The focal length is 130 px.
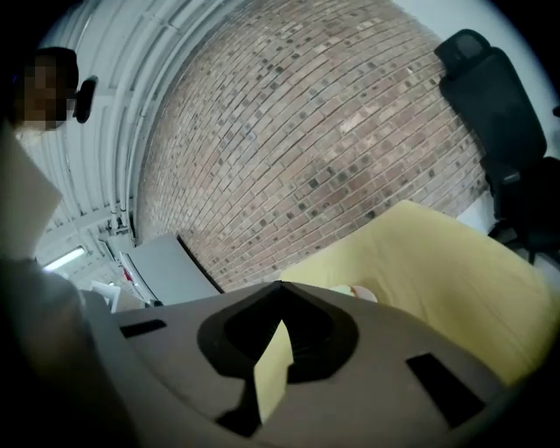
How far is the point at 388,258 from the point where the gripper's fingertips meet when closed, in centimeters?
30.0

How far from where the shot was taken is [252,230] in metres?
0.885

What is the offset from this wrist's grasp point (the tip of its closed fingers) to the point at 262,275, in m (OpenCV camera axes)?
(-0.154, 0.394, 0.906)

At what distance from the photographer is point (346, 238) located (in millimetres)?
491

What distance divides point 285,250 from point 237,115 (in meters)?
0.893

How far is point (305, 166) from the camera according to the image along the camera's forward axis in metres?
0.636

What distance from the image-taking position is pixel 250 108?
607 mm

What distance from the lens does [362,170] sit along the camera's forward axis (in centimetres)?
55.3

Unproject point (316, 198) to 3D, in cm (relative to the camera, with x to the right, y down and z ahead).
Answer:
(18.0, -11.3, 67.5)

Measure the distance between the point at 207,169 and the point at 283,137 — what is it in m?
0.582

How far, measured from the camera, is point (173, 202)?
111.8cm

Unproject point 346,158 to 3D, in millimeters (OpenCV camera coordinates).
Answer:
(309, -290, 560)

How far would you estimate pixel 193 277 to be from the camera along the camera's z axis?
1.119m

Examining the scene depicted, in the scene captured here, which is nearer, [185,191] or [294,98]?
[294,98]

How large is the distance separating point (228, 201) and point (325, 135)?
714 mm

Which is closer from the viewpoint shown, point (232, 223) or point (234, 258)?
point (232, 223)

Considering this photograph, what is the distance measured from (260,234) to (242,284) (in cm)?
63.0

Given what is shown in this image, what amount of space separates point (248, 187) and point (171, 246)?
3.581 ft

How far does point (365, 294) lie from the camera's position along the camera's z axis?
21.9 centimetres

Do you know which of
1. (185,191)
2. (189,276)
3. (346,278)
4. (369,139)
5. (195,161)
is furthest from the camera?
(189,276)

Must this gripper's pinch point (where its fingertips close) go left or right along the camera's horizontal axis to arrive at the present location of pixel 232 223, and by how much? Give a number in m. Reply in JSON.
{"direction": "left", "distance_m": 0.353}

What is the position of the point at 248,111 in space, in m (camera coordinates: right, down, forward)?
(-0.188, -0.616, 0.617)

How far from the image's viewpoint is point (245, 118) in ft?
2.093

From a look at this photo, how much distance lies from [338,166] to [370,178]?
16.8cm

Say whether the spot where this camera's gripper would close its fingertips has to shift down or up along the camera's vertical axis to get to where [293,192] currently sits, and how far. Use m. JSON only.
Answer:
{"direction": "up", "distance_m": 0.203}

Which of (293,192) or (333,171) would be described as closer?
(333,171)

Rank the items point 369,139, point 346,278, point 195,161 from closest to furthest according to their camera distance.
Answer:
point 346,278 → point 369,139 → point 195,161
